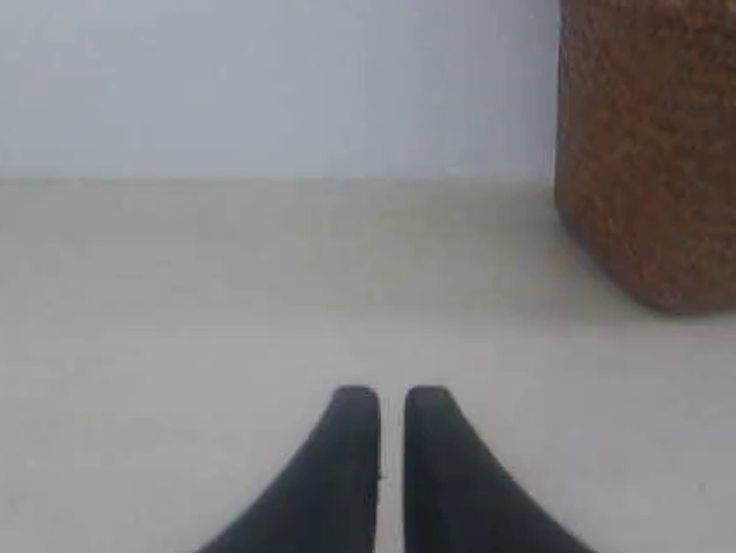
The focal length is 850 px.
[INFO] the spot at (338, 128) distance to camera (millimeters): 662
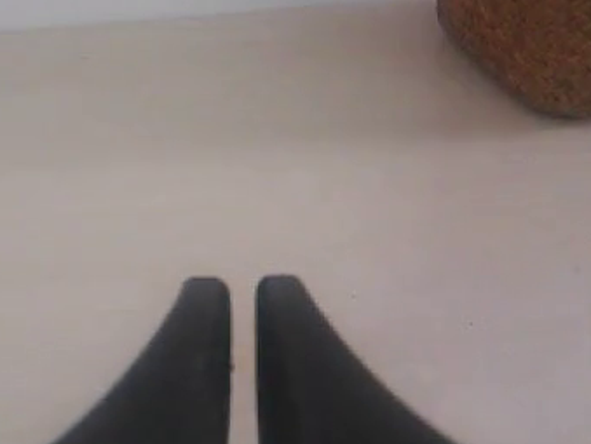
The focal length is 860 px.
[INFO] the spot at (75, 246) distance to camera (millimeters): 437
